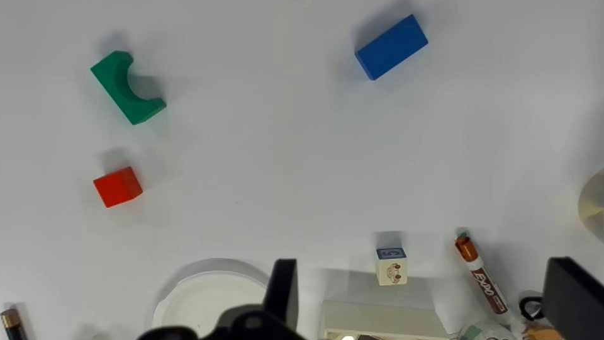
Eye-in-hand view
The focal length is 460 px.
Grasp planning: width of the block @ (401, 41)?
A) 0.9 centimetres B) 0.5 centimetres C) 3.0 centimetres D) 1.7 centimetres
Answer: C) 3.0 centimetres
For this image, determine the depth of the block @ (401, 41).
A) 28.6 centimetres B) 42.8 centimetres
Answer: B) 42.8 centimetres
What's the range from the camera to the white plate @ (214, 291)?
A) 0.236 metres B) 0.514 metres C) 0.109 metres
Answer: B) 0.514 metres
